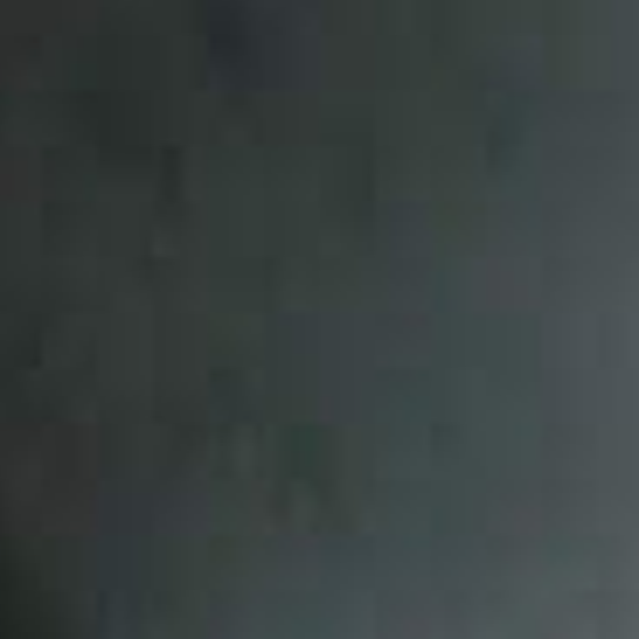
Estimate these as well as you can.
Depth estimate for the surface at column 496, row 510, please. Give it in centimeters. Just the number. Answer: 23.6
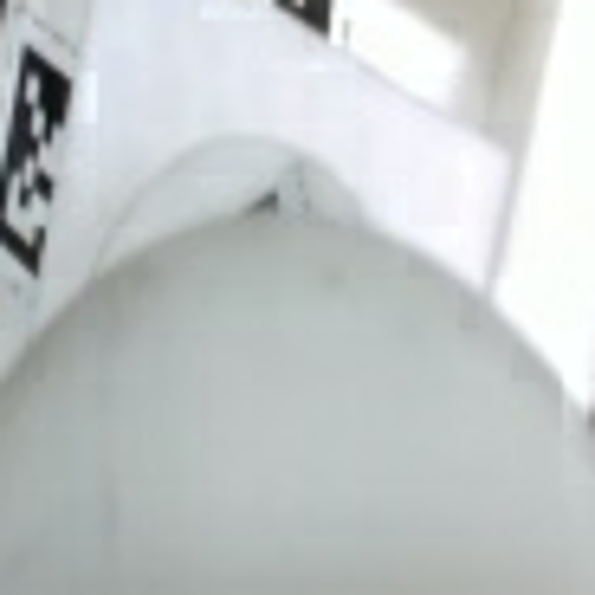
Depth estimate for the surface at column 559, row 223, please. Give it in centimeters. Just the number. Answer: 17.1
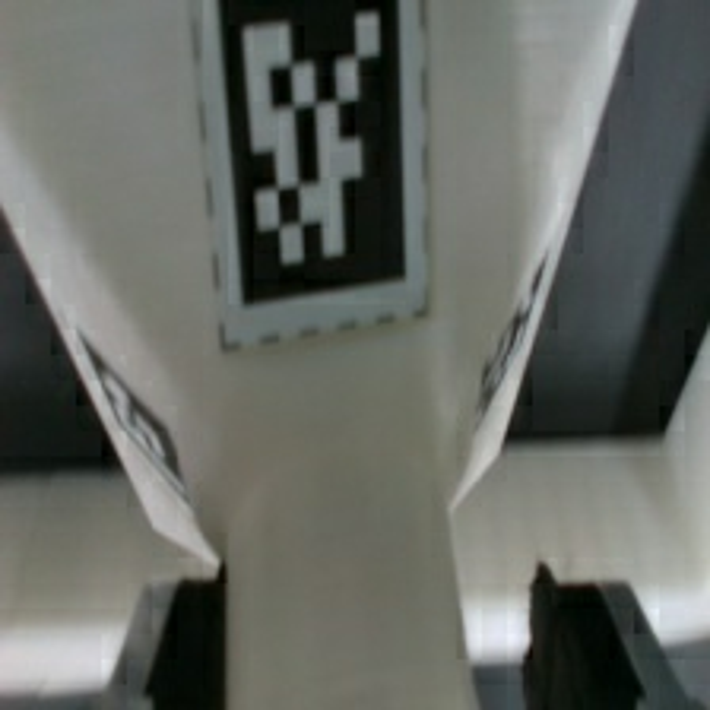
Depth estimate for the surface at column 676, row 331, please. Give it in centimeters. Just the number. Answer: 13.8
